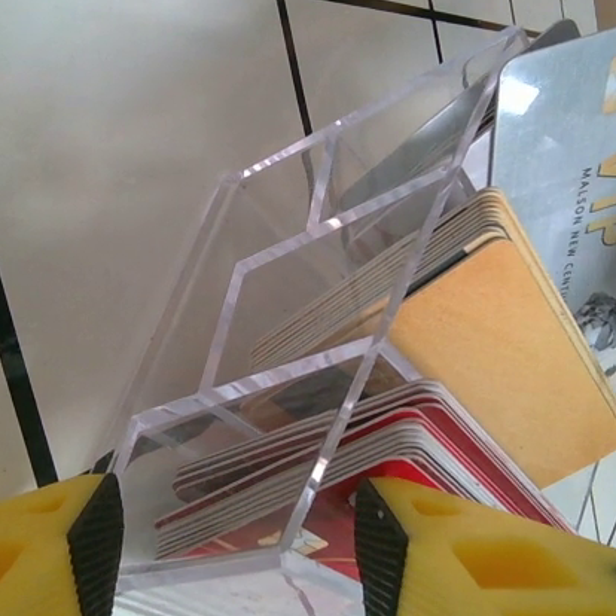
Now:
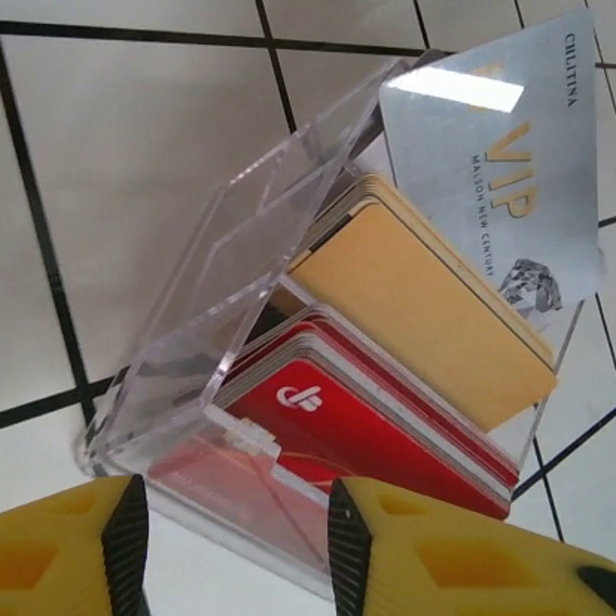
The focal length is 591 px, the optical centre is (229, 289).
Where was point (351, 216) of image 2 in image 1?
[467, 253]
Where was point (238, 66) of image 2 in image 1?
[243, 10]
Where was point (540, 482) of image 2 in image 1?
hidden
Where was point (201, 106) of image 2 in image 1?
[200, 62]
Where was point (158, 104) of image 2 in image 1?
[147, 56]
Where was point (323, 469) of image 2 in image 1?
hidden
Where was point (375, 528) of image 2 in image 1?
on the gripper
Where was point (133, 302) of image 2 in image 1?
[116, 348]
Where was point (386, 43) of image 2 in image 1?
[391, 1]
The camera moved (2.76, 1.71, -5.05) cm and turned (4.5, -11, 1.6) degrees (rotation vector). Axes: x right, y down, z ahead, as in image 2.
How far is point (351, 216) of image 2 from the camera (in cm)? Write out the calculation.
Same point in image 1: (467, 253)
Lens distortion: small
Corrected for the turn = (467, 253) rotated by (-4.5, 11, -1.6) degrees = (611, 289)
Shift in x = 611 - 351 = 260 px
Pixels from centre = 611 - 229 = 382 px
Depth = (focal length · move right - pixels from centre · move ahead) / shift = (591 · 2.76 - 382 · (-5.05)) / 260 = (1631.16 - (-1929.1)) / 260 = 3560.26 / 260 = 13.7 cm
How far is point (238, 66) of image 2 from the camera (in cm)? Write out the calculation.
Same point in image 1: (243, 10)
Lens distortion: small
Corrected for the turn = (243, 10) rotated by (-4.5, 11, -1.6) degrees = (349, 58)
Shift in x = 349 - 238 = 111 px
Pixels from centre = 349 - 229 = 120 px
Depth = (focal length · move right - pixels from centre · move ahead) / shift = (591 · 2.76 - 120 · (-5.05)) / 111 = (1631.16 - (-606)) / 111 = 2237.16 / 111 = 20.2 cm
